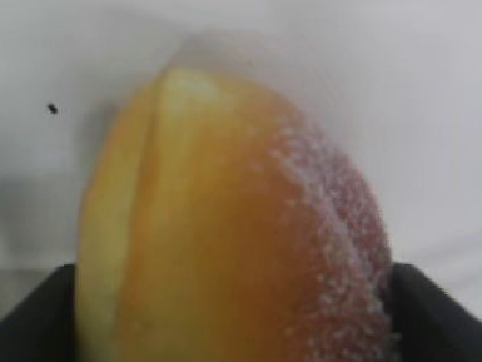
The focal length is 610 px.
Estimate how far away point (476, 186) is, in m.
0.144
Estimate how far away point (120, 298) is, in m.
0.085
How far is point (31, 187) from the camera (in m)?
0.136
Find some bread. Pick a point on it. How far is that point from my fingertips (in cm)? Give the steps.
Where the fingertips would meet: pixel (237, 310), depth ≈ 12.0 cm
Bread: pixel (235, 293), depth ≈ 8.3 cm
Ahead = object depth - fingertip depth = 8.3 - 12.0 = -3.7 cm
Right of the fingertips ≈ -0.1 cm
Down from the fingertips ≈ -1.2 cm
Straight-line distance = √(ahead² + right² + down²) = √((-3.7)² + (-0.1)² + (-1.2)²) = 3.9 cm
